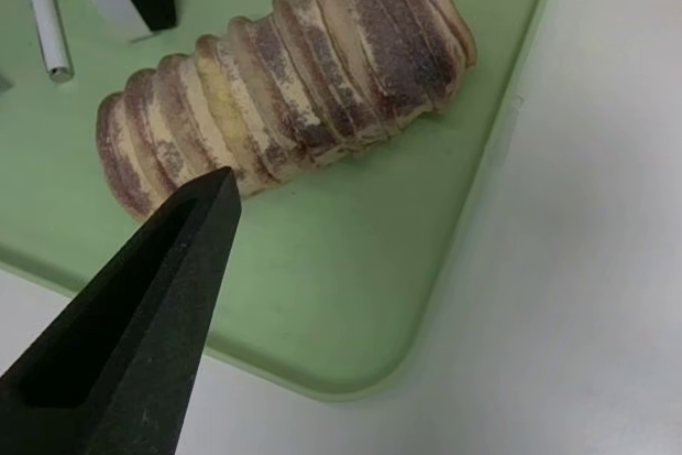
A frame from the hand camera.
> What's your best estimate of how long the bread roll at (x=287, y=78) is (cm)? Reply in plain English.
The real-world length of the bread roll at (x=287, y=78) comes to approximately 15.1 cm.
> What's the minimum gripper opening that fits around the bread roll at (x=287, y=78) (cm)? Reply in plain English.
The span of the bread roll at (x=287, y=78) from edge to edge is 6.3 cm.
